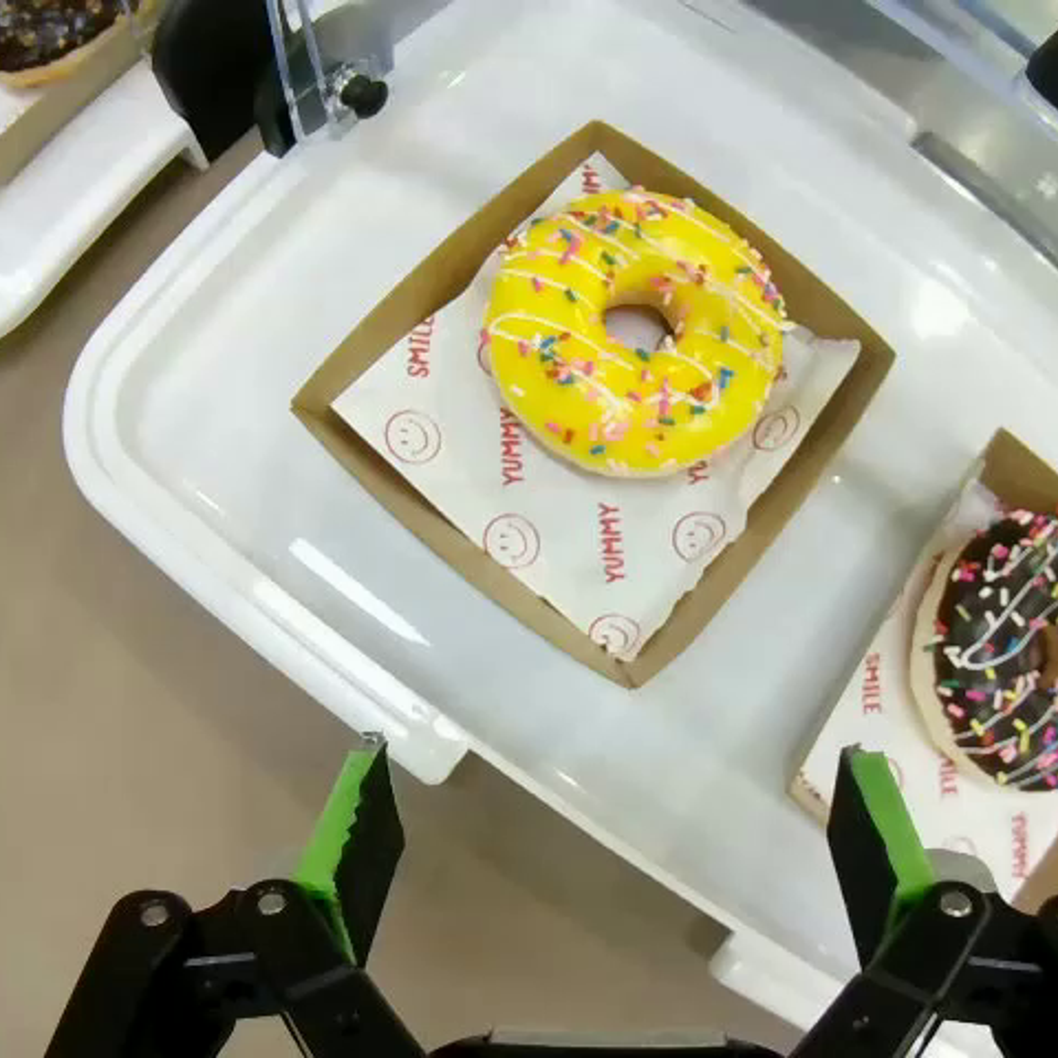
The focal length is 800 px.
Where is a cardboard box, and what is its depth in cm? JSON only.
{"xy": [446, 274], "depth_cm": 24.0}
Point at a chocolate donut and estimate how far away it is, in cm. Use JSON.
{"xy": [1023, 662], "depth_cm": 21.9}
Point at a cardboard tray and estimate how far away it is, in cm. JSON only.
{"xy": [113, 56], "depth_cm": 24.6}
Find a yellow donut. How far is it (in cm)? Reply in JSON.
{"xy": [627, 413], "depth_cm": 22.5}
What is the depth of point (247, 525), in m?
0.238
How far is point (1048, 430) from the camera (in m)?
0.278
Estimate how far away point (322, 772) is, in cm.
23.7
